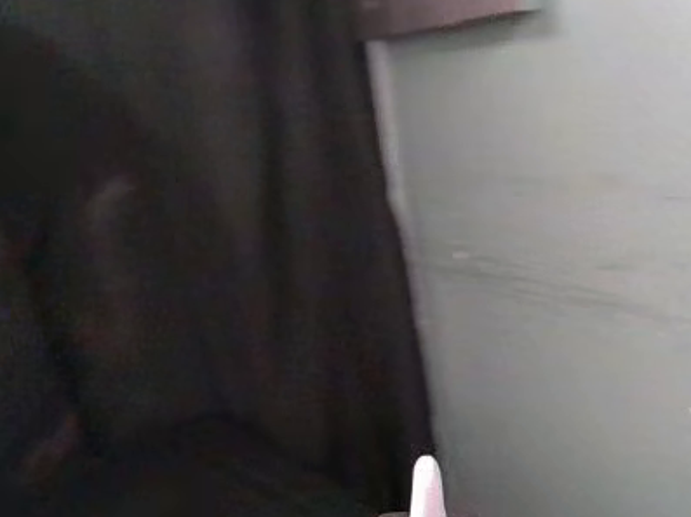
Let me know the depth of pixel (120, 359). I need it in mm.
roughly 938 mm
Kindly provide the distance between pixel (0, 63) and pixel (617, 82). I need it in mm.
roughly 673 mm
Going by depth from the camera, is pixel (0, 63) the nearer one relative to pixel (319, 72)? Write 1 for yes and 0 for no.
1
